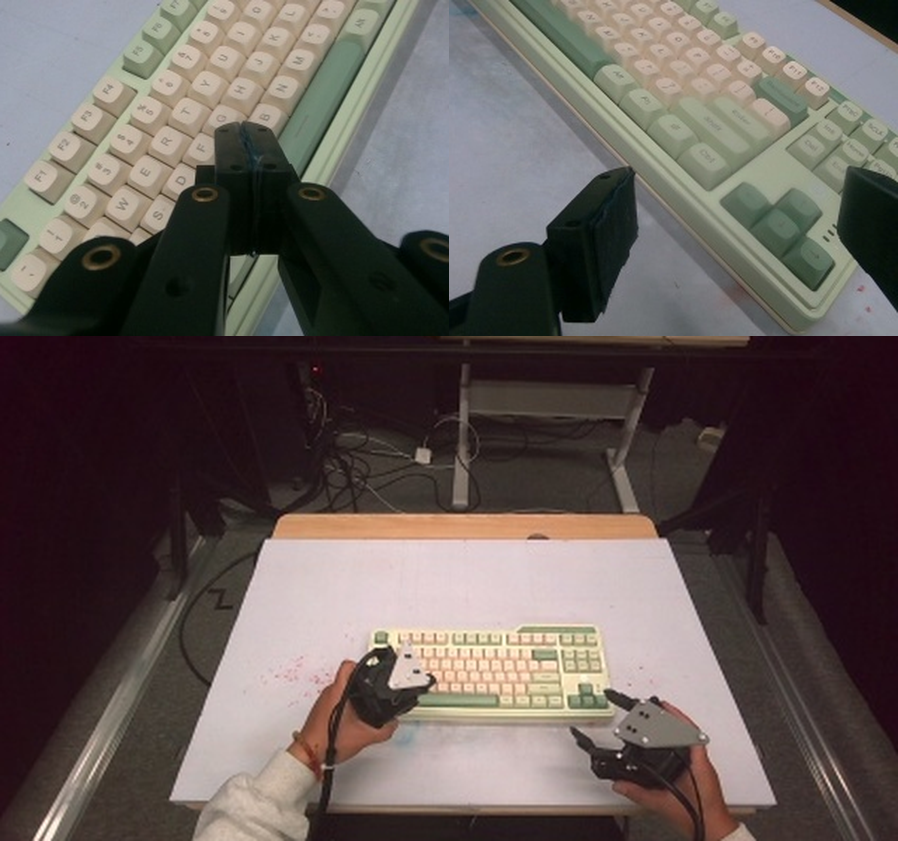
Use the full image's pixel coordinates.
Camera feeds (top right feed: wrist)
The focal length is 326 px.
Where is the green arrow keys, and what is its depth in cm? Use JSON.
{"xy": [781, 224], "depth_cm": 14.6}
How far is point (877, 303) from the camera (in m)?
0.171
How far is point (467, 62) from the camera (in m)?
0.192
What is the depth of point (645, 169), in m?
0.164
